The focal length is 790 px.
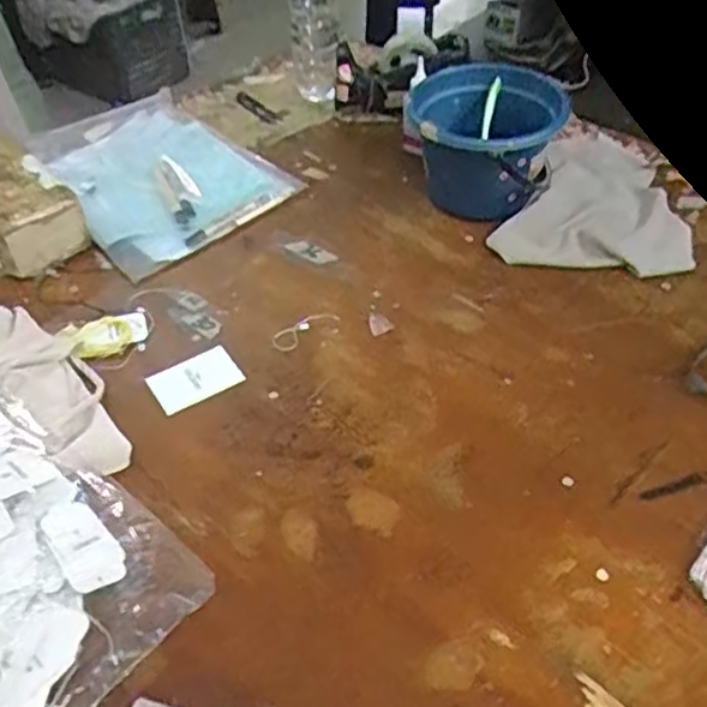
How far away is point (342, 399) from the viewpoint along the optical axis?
2.685 feet

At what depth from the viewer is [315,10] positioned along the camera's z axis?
1073 mm

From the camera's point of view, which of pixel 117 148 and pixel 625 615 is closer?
pixel 625 615

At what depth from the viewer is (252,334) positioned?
0.887 meters

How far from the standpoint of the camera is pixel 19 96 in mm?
2110

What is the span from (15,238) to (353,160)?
46.3cm

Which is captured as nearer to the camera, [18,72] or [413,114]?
[413,114]

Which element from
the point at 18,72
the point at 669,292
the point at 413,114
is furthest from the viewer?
the point at 18,72

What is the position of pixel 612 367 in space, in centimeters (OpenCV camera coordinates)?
(26.9, 1.5, 81.7)

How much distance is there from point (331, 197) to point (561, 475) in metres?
0.493

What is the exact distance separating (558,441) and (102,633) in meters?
0.446

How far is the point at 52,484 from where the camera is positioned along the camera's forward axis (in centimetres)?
71.7

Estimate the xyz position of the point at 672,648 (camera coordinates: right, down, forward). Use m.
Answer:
(0.252, 0.233, 0.619)

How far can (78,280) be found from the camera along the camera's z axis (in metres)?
0.970

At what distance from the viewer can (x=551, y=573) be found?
0.666 metres

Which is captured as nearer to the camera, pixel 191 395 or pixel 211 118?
pixel 191 395

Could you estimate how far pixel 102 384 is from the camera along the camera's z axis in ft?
2.747

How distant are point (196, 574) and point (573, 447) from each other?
370mm

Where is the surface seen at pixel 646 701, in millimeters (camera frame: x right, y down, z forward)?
(221, 263, 592)

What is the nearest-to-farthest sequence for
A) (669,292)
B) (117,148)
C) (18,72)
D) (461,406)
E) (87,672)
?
1. (87,672)
2. (461,406)
3. (669,292)
4. (117,148)
5. (18,72)

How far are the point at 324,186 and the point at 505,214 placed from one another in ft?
0.817

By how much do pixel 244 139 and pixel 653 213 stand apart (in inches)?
21.84

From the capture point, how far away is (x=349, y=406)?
2.665 ft
